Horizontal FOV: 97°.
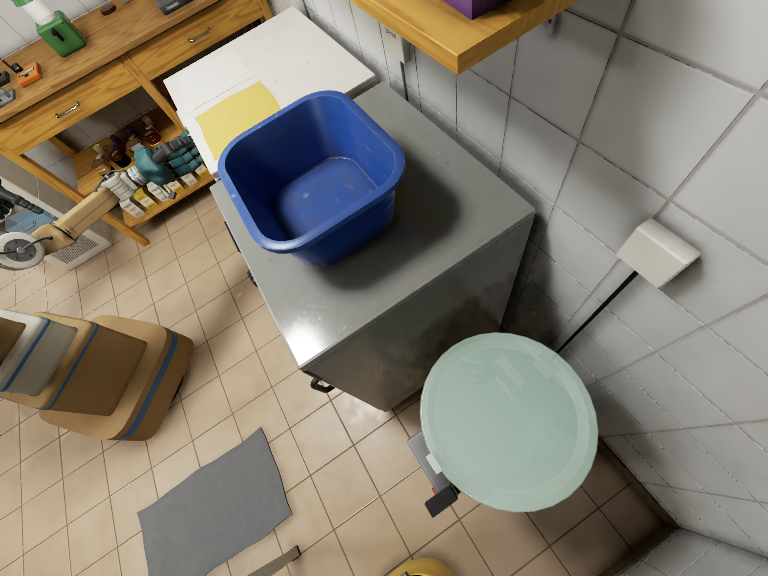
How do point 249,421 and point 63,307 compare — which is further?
point 63,307

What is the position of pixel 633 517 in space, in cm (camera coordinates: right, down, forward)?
(80.9, 74.4, 110.2)

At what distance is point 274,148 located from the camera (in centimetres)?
78.3

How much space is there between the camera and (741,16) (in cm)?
30.3

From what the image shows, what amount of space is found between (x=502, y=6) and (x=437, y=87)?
1.603ft

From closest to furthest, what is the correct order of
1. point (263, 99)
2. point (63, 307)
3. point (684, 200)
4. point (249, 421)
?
point (684, 200) < point (263, 99) < point (249, 421) < point (63, 307)

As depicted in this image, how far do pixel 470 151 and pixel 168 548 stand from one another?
179.1 cm

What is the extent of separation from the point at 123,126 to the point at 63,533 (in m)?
2.087

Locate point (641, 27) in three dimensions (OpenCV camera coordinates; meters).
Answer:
(0.282, -0.285, 0.373)

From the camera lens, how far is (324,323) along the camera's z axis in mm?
674

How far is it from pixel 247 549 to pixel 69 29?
2.184 metres

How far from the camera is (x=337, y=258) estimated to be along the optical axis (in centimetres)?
71.6

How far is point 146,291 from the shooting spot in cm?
193.8

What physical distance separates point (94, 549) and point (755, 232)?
221.6 centimetres

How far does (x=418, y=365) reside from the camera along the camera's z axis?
110.1 centimetres

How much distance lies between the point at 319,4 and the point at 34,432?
7.588 ft

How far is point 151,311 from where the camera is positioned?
6.130 feet

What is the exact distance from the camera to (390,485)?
128.0 centimetres

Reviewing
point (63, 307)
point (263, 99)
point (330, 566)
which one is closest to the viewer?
point (263, 99)

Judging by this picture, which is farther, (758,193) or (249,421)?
(249,421)

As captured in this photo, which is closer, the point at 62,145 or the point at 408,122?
the point at 408,122

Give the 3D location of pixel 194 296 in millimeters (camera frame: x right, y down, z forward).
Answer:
(-1033, 46, 1853)

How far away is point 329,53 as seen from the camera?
3.531 ft
